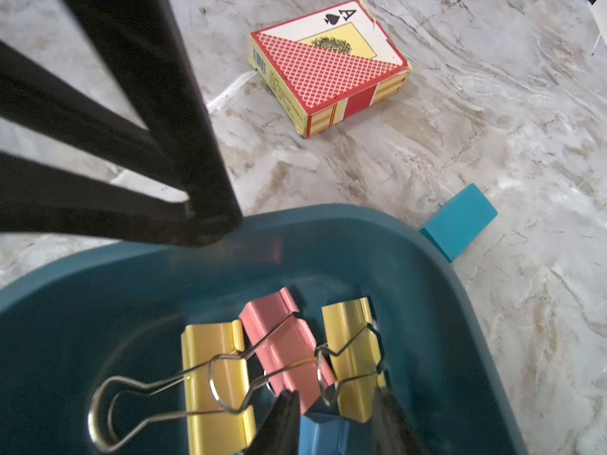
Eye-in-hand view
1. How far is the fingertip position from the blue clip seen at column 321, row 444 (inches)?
Around 1.6 in, I'd say.
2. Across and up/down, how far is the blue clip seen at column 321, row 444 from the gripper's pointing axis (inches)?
Move the gripper 0.3 in left and 1.5 in down.
